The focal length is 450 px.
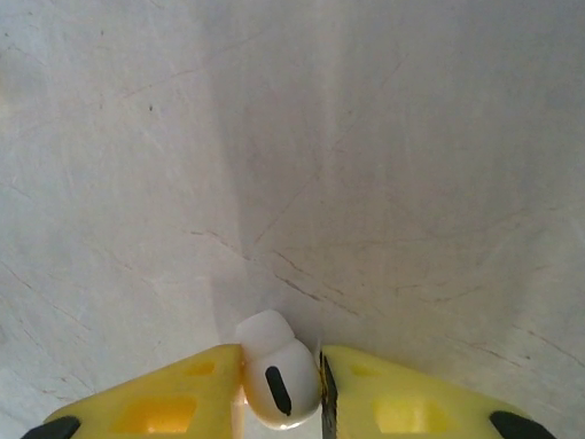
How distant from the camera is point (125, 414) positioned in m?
0.067

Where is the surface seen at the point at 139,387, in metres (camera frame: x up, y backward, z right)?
(-0.027, -0.072, -0.024)

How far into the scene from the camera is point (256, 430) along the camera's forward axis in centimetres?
11.3

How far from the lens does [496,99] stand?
0.062 meters

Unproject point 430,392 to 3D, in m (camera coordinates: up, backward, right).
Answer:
(-0.027, -0.071, 0.021)

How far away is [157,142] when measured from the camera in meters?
0.094

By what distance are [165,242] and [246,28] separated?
0.052 meters

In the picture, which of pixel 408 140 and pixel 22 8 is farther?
pixel 22 8

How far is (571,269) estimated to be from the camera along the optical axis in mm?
66

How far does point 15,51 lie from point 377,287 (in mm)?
102

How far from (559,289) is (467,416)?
0.075 feet

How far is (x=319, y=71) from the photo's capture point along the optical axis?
7.2cm

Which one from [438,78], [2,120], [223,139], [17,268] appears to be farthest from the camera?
[17,268]

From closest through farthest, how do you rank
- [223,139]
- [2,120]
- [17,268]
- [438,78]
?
[438,78] → [223,139] → [2,120] → [17,268]

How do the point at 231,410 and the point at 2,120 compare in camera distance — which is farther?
the point at 2,120

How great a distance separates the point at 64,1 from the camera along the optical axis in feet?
0.303

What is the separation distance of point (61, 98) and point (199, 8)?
0.154 feet

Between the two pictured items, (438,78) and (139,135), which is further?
(139,135)

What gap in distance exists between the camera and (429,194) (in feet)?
0.234

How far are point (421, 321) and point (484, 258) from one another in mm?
17

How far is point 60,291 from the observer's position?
13.5 cm

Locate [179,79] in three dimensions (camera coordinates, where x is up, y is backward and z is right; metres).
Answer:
(0.027, -0.086, -0.022)

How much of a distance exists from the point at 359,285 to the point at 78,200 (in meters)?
0.076
